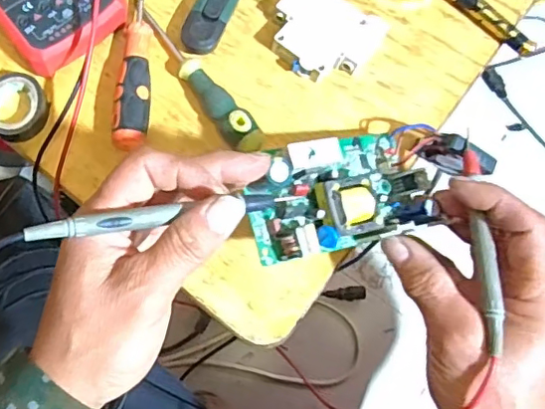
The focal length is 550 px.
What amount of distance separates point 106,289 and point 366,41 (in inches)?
10.83

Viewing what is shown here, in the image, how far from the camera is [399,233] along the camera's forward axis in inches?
14.07

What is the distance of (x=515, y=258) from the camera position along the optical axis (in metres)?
0.338

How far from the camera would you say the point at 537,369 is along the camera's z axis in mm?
328

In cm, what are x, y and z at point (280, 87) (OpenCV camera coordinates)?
(0.4, -8.9, 41.8)

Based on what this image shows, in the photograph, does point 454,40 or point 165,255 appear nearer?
point 165,255

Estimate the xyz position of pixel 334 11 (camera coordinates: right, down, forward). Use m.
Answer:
(0.044, -0.146, 0.418)

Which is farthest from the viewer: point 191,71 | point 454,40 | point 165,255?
point 454,40

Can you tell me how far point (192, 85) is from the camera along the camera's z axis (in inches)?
15.45

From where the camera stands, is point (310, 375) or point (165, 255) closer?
point (165, 255)

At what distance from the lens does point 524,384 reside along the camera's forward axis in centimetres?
32.4

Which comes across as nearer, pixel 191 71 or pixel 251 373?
pixel 191 71

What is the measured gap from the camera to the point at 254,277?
37.8cm

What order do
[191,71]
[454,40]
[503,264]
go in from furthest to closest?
[454,40]
[191,71]
[503,264]

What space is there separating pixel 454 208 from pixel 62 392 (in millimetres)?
260

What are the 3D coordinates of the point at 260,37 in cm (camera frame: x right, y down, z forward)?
(-1.2, -13.1, 42.6)

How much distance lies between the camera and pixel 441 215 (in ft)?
1.237

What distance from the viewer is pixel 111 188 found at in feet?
0.890

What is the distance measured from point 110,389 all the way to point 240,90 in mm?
233

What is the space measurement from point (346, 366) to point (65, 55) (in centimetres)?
69.9

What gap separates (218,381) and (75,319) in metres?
0.662

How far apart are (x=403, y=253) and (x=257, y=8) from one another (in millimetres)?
219

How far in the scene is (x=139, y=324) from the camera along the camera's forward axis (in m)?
0.257
